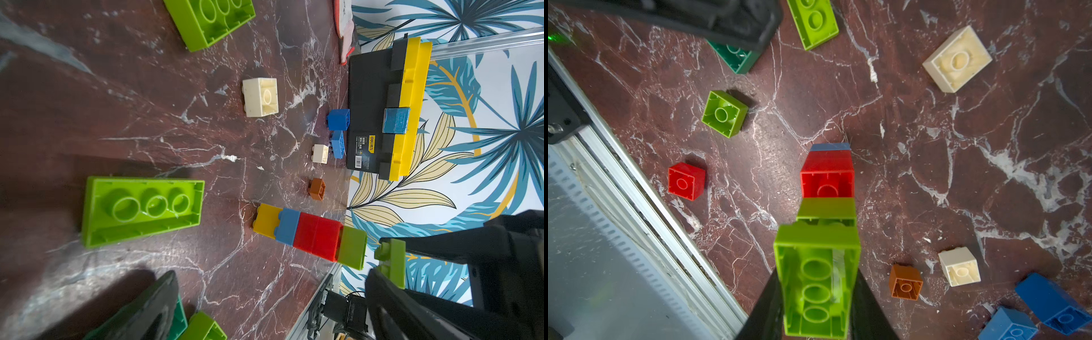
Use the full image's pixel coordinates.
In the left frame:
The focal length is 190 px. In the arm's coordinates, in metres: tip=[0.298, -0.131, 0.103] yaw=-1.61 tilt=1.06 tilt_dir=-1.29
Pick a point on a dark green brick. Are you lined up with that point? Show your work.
Dark green brick: pixel (180, 319)
Where the gripper would land if lowered straight down: (169, 231)
Offset right in the picture ≈ -0.010 m (measured in the arm's xy plane; from this camera angle, the point appears right of the landing spot)
Offset up in the picture ≈ -0.050 m
Picture right, in the arm's axes = (cos(yaw), sin(yaw)) = (cos(-1.61), sin(-1.61)) = (-0.039, -0.999)
Picture up, in the arm's axes = (-sin(yaw), cos(yaw)) = (0.999, -0.039)
Move = offset right × picture right + offset up × picture up = -0.010 × (-0.039, -0.999) + (-0.050) × (0.999, -0.039) = (-0.050, 0.012) m
Goal = tip + move = (0.298, -0.131) + (-0.050, 0.012) = (0.248, -0.119) m
Length of the move = √((-0.050)² + 0.012²) = 0.051 m
Lined up (within 0.02 m)? 0.051 ≥ 0.02, so no
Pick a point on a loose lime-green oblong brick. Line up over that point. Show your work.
Loose lime-green oblong brick: pixel (141, 208)
Where the gripper would land if lowered straight down: (169, 231)
Offset right in the picture ≈ -0.020 m
Offset up in the picture ≈ 0.024 m
Picture right, in the arm's axes = (cos(yaw), sin(yaw)) = (cos(-1.61), sin(-1.61)) = (-0.039, -0.999)
Picture up, in the arm's axes = (-sin(yaw), cos(yaw)) = (0.999, -0.039)
Move = offset right × picture right + offset up × picture up = -0.020 × (-0.039, -0.999) + 0.024 × (0.999, -0.039) = (0.025, 0.019) m
Goal = tip + move = (0.298, -0.131) + (0.025, 0.019) = (0.323, -0.112) m
Length of the move = √(0.025² + 0.019²) = 0.031 m
Lined up before moving (within 0.02 m)? 0.031 ≥ 0.02, so no
